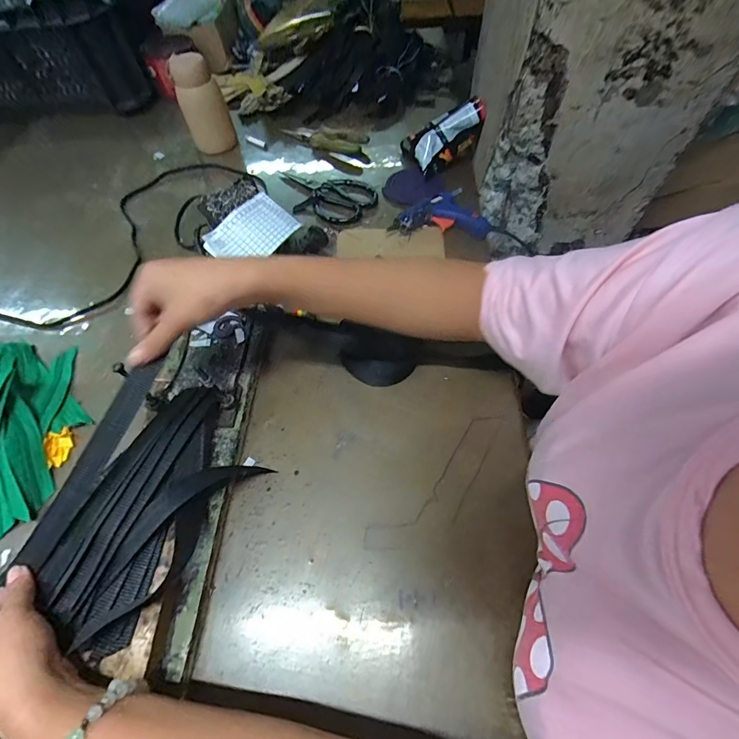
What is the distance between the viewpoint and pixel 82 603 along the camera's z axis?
1.009ft

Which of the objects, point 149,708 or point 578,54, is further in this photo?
point 578,54

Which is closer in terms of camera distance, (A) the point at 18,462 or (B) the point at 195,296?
(B) the point at 195,296

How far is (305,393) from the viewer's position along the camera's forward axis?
45.8cm

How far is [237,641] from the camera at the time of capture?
0.334 m

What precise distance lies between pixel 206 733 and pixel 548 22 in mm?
617

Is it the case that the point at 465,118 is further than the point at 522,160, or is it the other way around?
the point at 465,118

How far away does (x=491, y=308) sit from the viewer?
328 mm

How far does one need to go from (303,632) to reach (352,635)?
42mm

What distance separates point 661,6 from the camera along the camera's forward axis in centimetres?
35.8

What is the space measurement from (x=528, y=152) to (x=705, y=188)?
1.279ft

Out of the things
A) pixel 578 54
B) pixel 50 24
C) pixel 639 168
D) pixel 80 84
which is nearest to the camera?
pixel 578 54

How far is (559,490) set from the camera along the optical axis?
0.268 metres

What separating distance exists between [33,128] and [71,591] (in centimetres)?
106.6

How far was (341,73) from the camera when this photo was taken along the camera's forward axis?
32.69 inches

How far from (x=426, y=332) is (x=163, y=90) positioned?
0.862 meters

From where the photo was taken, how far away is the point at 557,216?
54.7cm

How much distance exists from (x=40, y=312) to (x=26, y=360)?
9.7cm

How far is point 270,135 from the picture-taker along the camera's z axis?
0.780 m

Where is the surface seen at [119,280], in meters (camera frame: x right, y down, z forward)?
(-0.361, -0.128, 0.569)

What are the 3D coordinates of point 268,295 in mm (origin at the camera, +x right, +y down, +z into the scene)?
(-82, -61, 323)

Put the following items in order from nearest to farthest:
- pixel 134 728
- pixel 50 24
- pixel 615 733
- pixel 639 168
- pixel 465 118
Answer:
pixel 615 733 → pixel 134 728 → pixel 639 168 → pixel 465 118 → pixel 50 24

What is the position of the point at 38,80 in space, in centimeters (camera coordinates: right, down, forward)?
(-67.3, -58.7, 80.3)
